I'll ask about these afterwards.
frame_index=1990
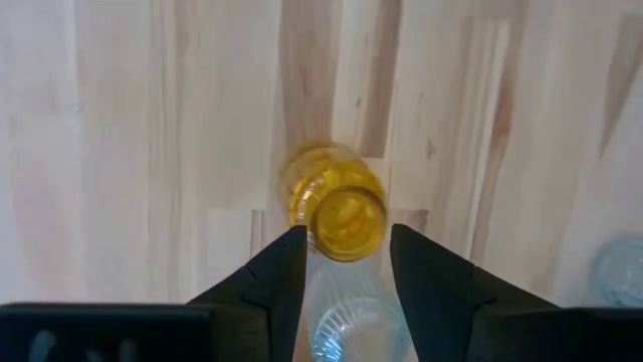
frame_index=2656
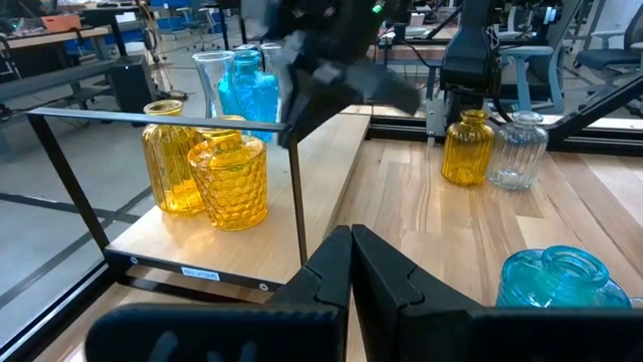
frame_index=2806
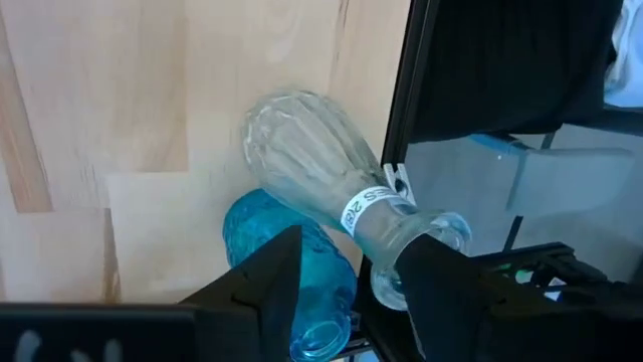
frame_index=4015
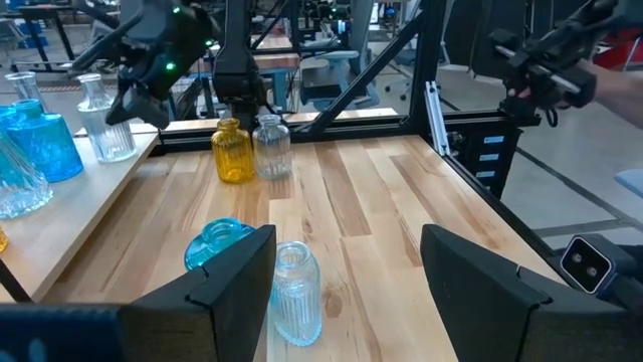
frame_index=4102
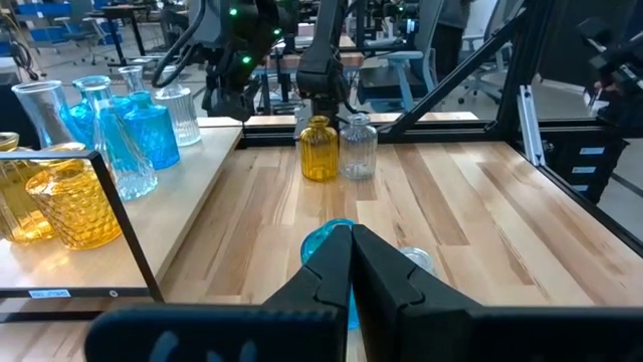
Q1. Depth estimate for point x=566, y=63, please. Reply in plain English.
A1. Point x=566, y=63 sits about 335.4cm away.

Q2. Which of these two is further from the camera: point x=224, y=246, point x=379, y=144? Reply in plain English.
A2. Point x=379, y=144 is the farther one.

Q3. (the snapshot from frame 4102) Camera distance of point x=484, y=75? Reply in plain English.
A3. Roughly 341.1cm from the viewpoint.

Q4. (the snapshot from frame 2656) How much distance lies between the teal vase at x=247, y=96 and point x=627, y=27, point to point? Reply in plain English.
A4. I'd say 397.9cm.

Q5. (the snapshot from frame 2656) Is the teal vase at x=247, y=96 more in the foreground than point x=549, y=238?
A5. No

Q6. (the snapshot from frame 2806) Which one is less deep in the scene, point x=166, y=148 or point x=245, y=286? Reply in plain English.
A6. Point x=245, y=286 is the nearer one.

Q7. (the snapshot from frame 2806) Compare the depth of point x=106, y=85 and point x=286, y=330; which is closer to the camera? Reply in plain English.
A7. Point x=286, y=330.

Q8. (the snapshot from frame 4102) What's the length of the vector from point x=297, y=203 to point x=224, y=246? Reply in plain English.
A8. approx 12.7cm

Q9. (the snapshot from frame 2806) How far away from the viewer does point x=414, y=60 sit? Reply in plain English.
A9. Approximately 23.6cm.

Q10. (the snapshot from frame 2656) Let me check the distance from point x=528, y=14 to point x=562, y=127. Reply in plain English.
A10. About 122.5cm, straight-line.

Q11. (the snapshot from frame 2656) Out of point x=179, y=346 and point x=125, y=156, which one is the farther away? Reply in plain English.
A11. I think point x=125, y=156.

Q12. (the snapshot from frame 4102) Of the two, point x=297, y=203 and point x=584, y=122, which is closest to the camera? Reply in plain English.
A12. Point x=297, y=203 is closer to the camera.

